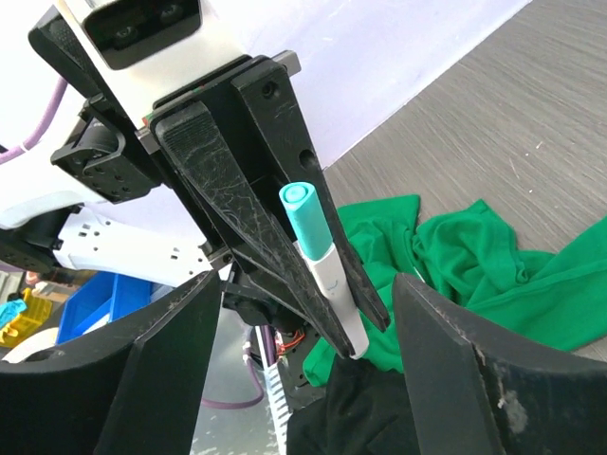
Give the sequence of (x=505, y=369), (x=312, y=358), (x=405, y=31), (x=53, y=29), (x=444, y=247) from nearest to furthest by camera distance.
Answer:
(x=505, y=369), (x=53, y=29), (x=444, y=247), (x=312, y=358), (x=405, y=31)

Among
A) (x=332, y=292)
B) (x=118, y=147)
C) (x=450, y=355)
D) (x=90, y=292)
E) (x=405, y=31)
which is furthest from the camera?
(x=90, y=292)

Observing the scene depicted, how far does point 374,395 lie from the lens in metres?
0.380

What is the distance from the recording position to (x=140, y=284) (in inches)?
34.28

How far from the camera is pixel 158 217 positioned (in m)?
0.779

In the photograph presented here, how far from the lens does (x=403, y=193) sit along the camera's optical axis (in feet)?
1.927

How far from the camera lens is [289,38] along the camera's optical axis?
630 millimetres

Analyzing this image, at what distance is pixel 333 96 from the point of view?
27.78 inches

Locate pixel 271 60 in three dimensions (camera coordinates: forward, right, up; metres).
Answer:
(0.172, -0.013, 0.070)

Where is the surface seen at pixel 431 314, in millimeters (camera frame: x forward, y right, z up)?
(102, 32, -22)

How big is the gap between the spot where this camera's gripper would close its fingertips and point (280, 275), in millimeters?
33

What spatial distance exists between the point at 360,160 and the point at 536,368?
2.103ft

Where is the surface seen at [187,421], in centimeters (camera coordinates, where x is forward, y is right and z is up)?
(11.2, -3.2, -5.3)

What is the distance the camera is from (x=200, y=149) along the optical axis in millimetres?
165

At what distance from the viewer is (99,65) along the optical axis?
16.6 cm

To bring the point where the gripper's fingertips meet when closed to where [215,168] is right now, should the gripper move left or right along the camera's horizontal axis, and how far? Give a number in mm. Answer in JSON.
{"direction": "left", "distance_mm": 36}

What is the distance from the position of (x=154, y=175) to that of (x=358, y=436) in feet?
0.951

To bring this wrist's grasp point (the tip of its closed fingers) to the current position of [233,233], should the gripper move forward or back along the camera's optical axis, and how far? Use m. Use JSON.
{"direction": "forward", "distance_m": 0.052}

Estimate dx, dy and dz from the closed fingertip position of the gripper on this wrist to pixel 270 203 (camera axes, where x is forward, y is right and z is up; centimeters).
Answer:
(5.0, -1.6, 3.1)

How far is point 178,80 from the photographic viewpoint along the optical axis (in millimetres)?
177

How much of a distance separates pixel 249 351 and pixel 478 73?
0.541 metres

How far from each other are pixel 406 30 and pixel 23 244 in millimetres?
617

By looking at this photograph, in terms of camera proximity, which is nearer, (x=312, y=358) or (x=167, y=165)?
(x=167, y=165)

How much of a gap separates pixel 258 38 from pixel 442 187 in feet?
1.148

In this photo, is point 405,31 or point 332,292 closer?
point 332,292

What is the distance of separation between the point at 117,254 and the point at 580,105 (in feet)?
1.861

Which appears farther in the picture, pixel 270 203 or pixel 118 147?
pixel 118 147
